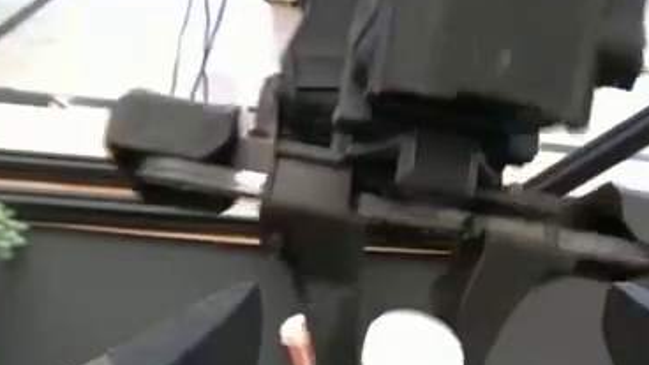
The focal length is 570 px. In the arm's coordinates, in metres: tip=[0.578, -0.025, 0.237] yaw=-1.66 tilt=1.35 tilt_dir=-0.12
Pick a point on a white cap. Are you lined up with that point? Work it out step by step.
White cap: pixel (413, 350)
Going straight down, the gripper lands: below the picture
Error right in the picture ≈ 0.003 m
Error up in the picture ≈ 0.028 m
Picture right, in the arm's axes = (cos(yaw), sin(yaw)) = (cos(-1.66), sin(-1.66)) = (-0.089, -0.996)
Picture up, in the arm's axes = (-sin(yaw), cos(yaw)) = (0.996, -0.089)
Move = error right · picture right + error up · picture up = 0.003 · (-0.089, -0.996) + 0.028 · (0.996, -0.089) = (0.028, -0.005) m
Target = tip + move = (0.578, -0.025) + (0.028, -0.005) = (0.606, -0.030) m
Length of the move = √(0.028² + (-0.005)²) = 0.028 m
Lined up (within 0.02 m)? 0.028 ≥ 0.02, so no
